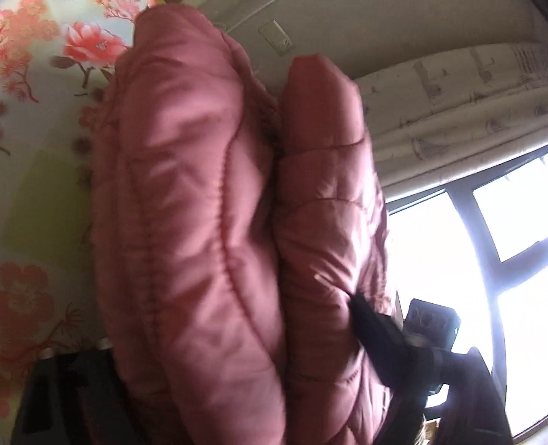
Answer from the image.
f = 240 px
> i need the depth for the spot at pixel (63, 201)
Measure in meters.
0.084
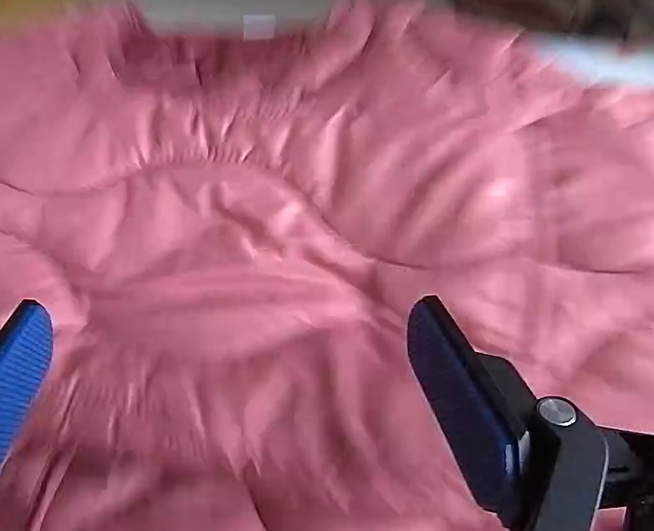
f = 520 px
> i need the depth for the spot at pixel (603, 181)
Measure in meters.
0.221
